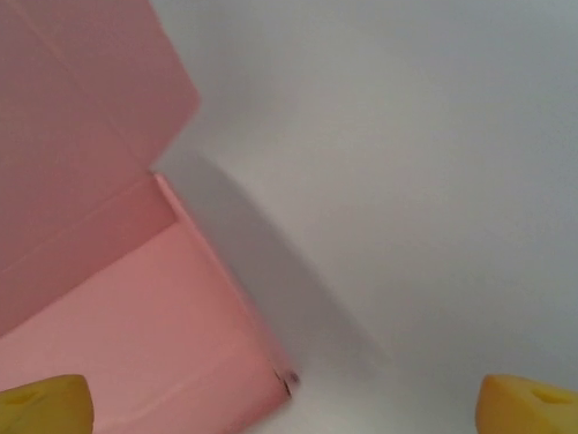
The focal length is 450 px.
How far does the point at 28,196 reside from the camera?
0.533 ft

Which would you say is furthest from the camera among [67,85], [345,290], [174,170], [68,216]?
[174,170]

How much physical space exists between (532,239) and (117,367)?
0.663 ft

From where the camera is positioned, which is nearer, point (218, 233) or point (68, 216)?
point (68, 216)

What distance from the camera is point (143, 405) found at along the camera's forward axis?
201 mm

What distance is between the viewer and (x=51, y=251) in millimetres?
191

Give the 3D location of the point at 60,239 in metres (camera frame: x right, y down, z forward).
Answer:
(-0.097, 0.010, 0.189)

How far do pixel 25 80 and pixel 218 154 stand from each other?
4.59 inches

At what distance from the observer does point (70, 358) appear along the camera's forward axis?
21.1 cm

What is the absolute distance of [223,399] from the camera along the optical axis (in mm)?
198

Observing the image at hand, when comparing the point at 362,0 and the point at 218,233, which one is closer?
the point at 218,233

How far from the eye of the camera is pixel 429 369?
0.636ft

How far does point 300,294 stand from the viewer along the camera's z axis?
211 millimetres

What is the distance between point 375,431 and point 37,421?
15.0cm

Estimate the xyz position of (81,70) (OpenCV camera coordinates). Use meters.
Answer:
(-0.066, -0.046, 0.141)

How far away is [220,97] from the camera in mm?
253

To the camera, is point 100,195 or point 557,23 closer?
point 100,195

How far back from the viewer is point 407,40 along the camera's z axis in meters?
0.25

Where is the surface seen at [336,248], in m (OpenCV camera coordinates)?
(0.023, 0.015, 0.217)

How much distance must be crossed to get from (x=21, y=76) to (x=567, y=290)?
8.87 inches

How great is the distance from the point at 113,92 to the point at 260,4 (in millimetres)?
154

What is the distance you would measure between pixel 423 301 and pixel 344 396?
0.06 meters

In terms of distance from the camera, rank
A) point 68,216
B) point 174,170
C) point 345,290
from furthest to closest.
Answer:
point 174,170 → point 345,290 → point 68,216
